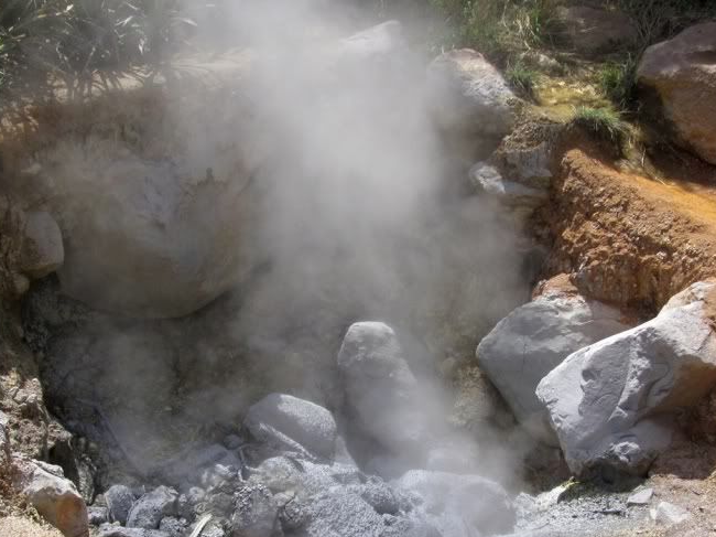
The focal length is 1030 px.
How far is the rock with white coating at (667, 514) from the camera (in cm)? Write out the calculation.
Edge pixels: (650, 507), (688, 520)
Real span: about 18.8 cm
Apparent span = sqrt((688 - 650)^2 + (520 - 507)^2) = 40 px
Depth = focal length * real span / apparent span = 1030 * 18.8 / 40 = 484.1 cm
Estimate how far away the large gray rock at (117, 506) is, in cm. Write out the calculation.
Edge pixels: (119, 484), (120, 524)
Real span: about 20.1 cm
Apparent span = sqrt((120 - 119)^2 + (524 - 484)^2) = 40 px
Depth = focal length * real span / apparent span = 1030 * 20.1 / 40 = 517.6 cm
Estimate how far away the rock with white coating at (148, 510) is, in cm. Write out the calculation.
Edge pixels: (168, 487), (134, 527)
Real span: about 26.6 cm
Apparent span = sqrt((168 - 134)^2 + (527 - 487)^2) = 52 px
Depth = focal length * real span / apparent span = 1030 * 26.6 / 52 = 526.9 cm
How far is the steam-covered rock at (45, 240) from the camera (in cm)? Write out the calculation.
Edge pixels: (42, 209), (42, 277)
Real span: about 36.8 cm
Apparent span = 277 - 209 = 68 px
Depth = focal length * real span / apparent span = 1030 * 36.8 / 68 = 557.4 cm
